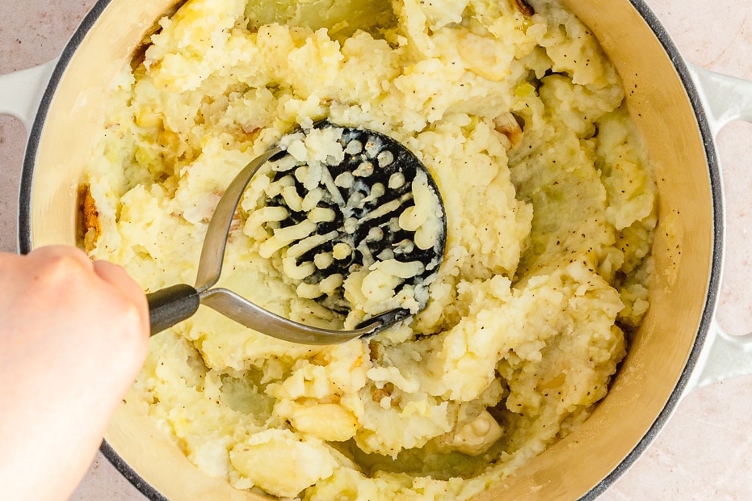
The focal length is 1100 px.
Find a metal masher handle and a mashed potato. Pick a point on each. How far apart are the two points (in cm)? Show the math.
Metal masher handle: pixel (232, 301), depth: about 36.9 cm
Mashed potato: pixel (486, 170), depth: about 41.3 cm
Offset in the image plane: about 10.1 cm
Depth offset = 41.3 - 36.9 = 4.4 cm
Straight-line distance = sqrt(offset in the image plane^2 + depth offset^2) = sqrt(10.1^2 + 4.4^2) = 11.0 cm
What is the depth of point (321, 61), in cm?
40.1
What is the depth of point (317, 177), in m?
0.42
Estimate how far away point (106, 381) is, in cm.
27.2
